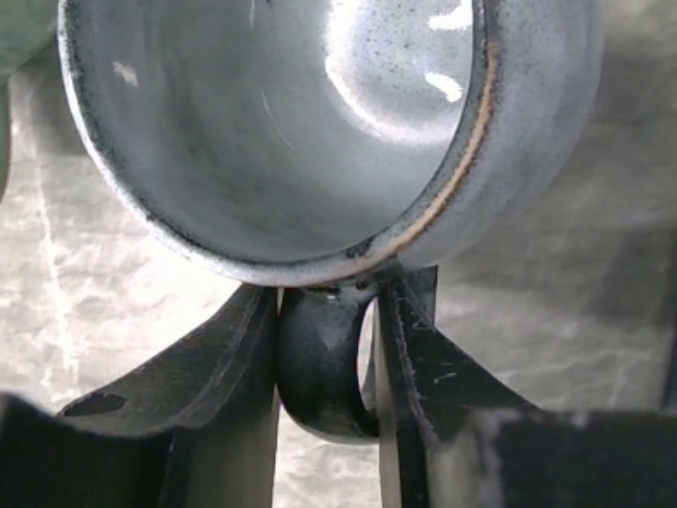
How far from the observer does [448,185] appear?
0.305ft

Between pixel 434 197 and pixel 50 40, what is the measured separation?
16.1 centimetres

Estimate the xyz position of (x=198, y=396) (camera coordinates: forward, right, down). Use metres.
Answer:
(0.081, -0.016, 0.017)

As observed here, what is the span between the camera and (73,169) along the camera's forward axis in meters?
0.216

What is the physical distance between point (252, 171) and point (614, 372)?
13.1 centimetres

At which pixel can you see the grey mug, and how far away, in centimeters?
(329, 43), 13.8 centimeters

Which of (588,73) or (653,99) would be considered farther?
(653,99)

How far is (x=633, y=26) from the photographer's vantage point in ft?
0.569

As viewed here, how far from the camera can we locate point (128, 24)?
0.119 meters

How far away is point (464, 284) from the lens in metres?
0.203

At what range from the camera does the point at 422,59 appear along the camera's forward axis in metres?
0.136

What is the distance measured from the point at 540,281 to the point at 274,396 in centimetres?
13.5

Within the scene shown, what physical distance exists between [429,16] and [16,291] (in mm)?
174

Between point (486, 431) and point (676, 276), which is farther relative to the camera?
point (676, 276)

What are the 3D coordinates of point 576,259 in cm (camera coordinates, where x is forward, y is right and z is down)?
(19.4, 6.9, 0.1)

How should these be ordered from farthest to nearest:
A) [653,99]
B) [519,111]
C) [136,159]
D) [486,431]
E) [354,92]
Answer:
[653,99] → [354,92] → [136,159] → [519,111] → [486,431]

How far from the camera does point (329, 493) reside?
10.8cm

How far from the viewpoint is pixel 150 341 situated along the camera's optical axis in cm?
22.9
